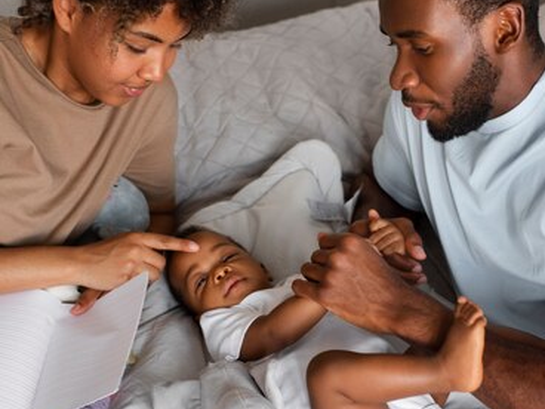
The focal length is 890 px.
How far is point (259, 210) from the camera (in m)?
1.748
